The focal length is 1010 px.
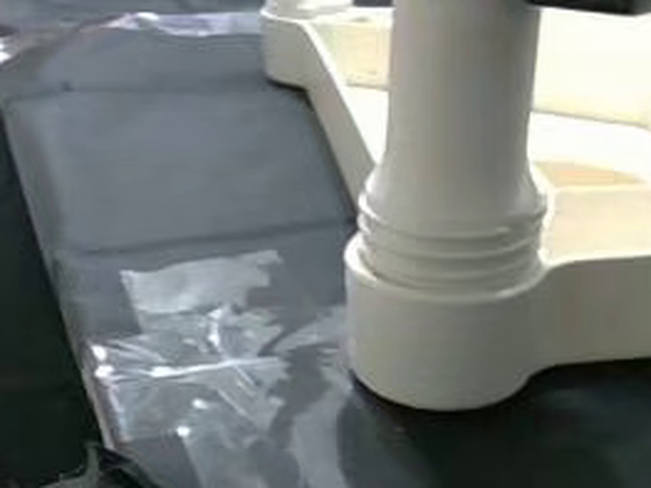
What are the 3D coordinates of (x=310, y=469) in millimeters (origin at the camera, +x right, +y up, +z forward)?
(-4, -55, 244)

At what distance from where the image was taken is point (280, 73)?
0.535 metres

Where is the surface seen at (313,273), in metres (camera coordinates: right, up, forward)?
(-0.004, -0.010, 0.343)

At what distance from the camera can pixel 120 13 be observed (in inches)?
27.34

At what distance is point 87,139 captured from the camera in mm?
471

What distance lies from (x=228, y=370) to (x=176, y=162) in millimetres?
175

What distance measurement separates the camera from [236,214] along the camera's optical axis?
39.1cm

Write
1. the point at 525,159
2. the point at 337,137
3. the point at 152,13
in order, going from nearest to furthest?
the point at 525,159 < the point at 337,137 < the point at 152,13

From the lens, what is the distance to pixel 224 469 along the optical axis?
0.246 meters

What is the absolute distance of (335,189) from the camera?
0.415m

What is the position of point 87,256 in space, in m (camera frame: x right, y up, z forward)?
(-0.082, -0.005, 0.359)

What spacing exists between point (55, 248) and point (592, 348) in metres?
0.195

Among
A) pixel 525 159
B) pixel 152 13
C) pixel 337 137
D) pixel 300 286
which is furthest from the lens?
pixel 152 13

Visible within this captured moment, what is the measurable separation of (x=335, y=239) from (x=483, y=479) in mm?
147

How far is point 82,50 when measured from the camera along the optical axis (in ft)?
2.005

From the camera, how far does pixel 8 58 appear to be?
23.50 inches

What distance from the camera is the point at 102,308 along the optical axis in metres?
0.324

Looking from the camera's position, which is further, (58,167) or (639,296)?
(58,167)

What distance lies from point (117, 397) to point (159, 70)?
330 mm

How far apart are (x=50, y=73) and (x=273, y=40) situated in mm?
129

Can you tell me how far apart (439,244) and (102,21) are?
477 millimetres

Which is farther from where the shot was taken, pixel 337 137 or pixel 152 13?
pixel 152 13
